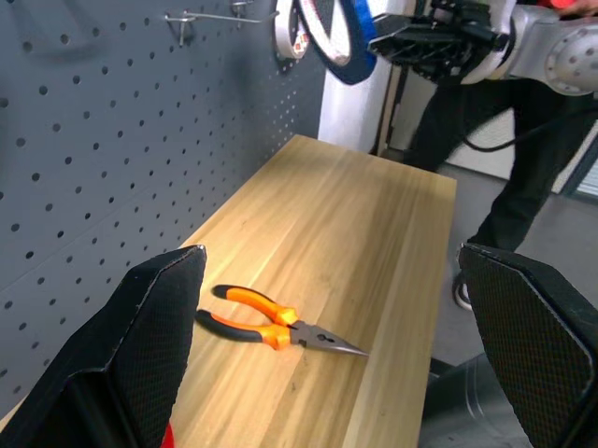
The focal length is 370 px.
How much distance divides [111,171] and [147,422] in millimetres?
261

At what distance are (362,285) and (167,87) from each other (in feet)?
0.906

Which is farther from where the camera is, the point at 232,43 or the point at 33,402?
the point at 232,43

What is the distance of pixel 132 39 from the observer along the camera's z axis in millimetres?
263

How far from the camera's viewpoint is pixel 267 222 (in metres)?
0.467

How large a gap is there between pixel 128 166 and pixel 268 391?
219 millimetres

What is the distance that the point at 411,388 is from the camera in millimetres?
316

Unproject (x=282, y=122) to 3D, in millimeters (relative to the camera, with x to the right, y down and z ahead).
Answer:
(-21, -166, 583)

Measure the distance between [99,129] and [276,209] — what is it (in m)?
0.259

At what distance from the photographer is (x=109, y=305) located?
69 mm

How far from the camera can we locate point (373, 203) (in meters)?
0.534

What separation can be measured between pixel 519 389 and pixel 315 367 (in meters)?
0.268

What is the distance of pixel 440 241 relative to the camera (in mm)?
475

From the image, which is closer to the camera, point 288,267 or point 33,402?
point 33,402

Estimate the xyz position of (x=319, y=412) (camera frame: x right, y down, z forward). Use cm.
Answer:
(1.9, 15.0, 29.5)

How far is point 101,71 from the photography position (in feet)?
0.818

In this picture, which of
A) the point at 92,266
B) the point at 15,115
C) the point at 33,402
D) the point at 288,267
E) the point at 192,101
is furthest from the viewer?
the point at 288,267

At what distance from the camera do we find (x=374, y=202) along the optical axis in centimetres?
53.9

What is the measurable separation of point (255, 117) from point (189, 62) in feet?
0.541

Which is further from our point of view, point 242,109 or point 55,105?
point 242,109

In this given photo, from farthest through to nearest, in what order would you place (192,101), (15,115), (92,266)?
(192,101), (92,266), (15,115)

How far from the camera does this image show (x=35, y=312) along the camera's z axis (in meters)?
0.264

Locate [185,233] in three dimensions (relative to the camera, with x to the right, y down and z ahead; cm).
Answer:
(-12.5, 0.8, 41.8)
